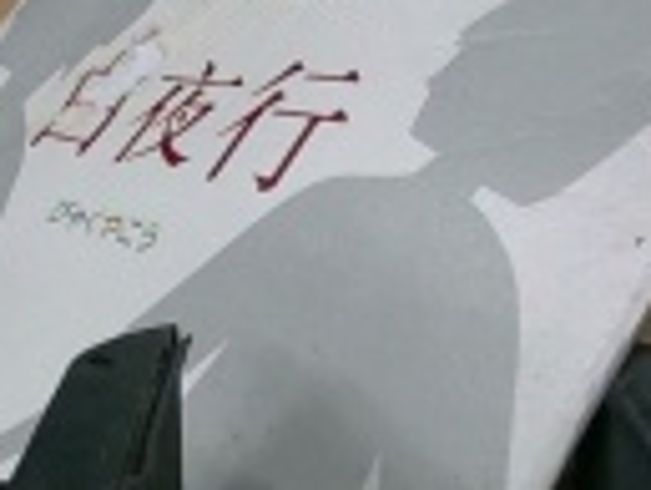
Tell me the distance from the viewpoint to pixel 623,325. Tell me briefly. Somewhere near 0.087 m.
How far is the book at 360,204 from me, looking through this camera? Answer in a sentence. It's 0.112 m away.
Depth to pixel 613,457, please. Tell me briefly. 0.080 m from the camera.
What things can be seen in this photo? A book with printed characters on its cover and dark gripper parts at the bottom edges are in view.
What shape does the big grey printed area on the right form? It forms the silhouette of a person's head and shoulders.
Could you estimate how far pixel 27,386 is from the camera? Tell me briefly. Roughly 0.130 m from the viewpoint.
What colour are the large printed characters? The large printed characters are dark red.
